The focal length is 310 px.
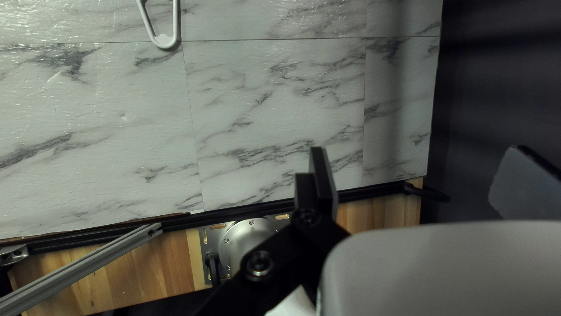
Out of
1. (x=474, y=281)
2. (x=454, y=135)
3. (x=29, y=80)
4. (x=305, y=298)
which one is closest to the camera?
(x=474, y=281)

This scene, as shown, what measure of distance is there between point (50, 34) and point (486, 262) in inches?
21.05

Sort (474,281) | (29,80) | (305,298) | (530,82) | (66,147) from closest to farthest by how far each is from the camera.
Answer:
1. (474,281)
2. (305,298)
3. (29,80)
4. (66,147)
5. (530,82)

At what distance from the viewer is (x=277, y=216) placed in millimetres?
585

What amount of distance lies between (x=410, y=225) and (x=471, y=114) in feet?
0.910

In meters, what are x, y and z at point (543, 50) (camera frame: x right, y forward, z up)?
(0.446, 0.530, 0.189)

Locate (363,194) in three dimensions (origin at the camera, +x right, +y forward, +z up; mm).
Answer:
(166, 628, -66)

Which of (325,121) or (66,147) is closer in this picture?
(66,147)

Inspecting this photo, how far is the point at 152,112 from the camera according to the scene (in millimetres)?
480

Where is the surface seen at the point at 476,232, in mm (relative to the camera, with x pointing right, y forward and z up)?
(47, 75, -17)

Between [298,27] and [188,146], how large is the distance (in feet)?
0.873

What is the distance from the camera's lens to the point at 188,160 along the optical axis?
0.516 metres

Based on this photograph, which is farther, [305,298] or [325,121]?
[325,121]

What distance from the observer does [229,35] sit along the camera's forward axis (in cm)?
48.4

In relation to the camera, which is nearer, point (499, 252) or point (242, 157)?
point (499, 252)

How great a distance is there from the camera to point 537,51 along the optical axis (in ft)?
1.767

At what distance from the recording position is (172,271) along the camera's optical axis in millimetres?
563

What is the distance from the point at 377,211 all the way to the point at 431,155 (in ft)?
0.825

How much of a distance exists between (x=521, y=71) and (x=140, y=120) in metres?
0.671

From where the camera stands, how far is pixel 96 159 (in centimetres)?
47.5

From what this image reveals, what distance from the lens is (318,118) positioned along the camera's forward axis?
565mm

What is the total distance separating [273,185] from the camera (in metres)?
0.574

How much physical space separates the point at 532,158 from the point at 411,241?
3.60 inches
